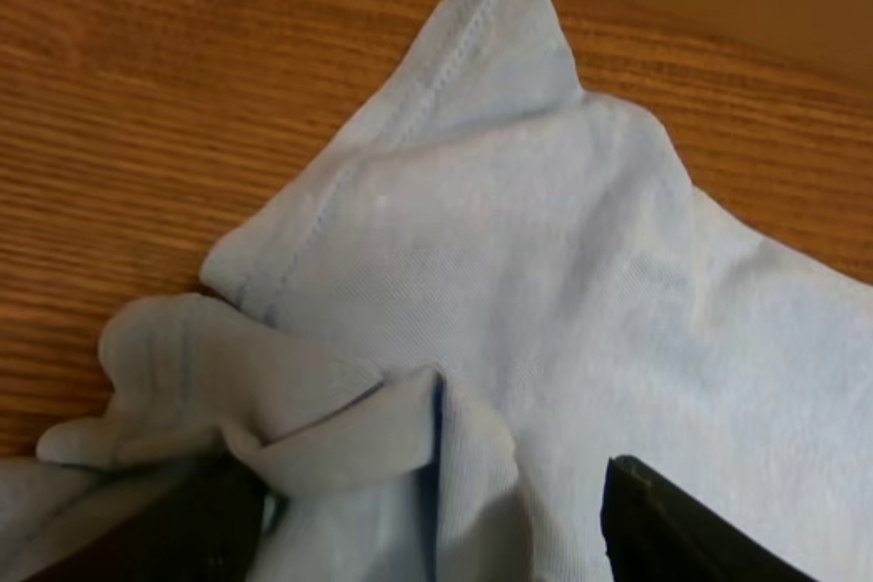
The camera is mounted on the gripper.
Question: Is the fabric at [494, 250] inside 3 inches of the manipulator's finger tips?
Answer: yes

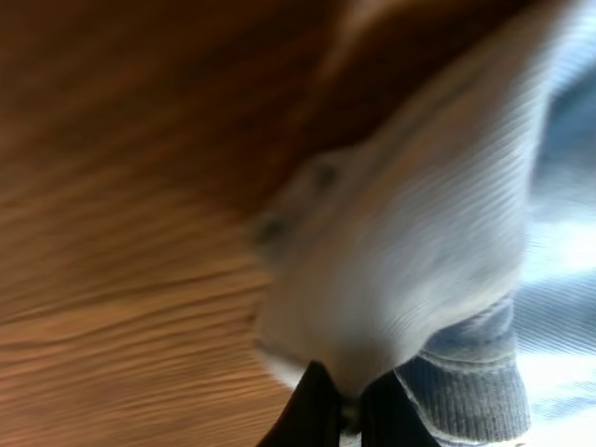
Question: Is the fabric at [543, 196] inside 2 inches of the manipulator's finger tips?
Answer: no

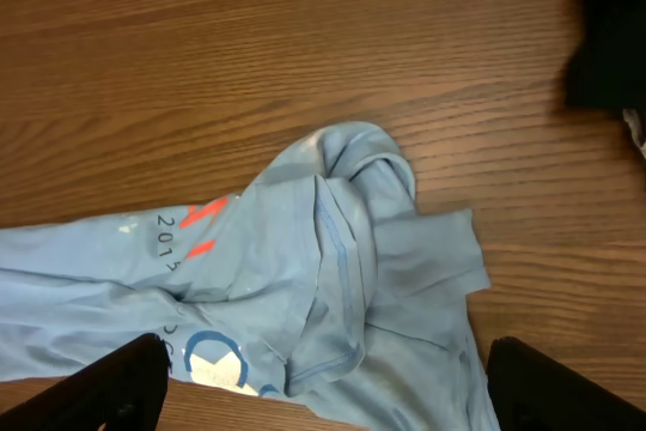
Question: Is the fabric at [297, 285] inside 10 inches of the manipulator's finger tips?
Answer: yes

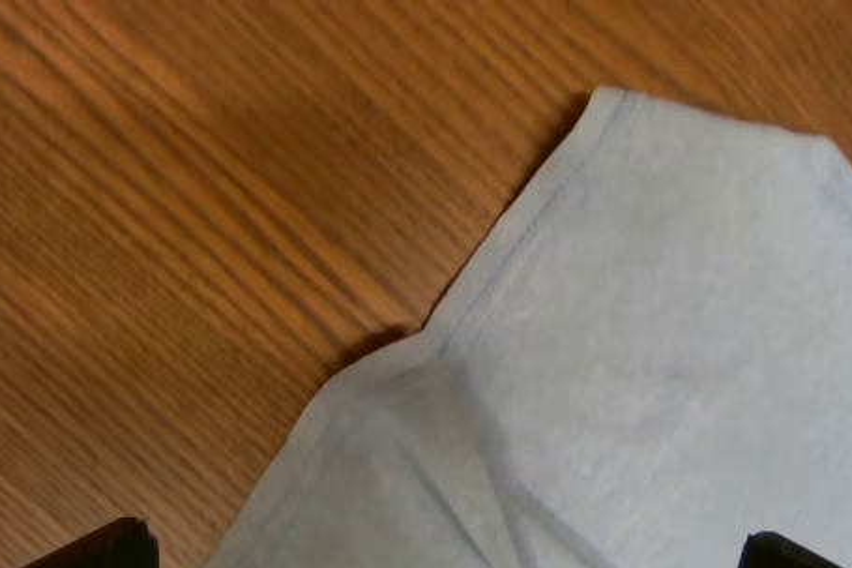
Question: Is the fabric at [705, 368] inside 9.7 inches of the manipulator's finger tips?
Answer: yes

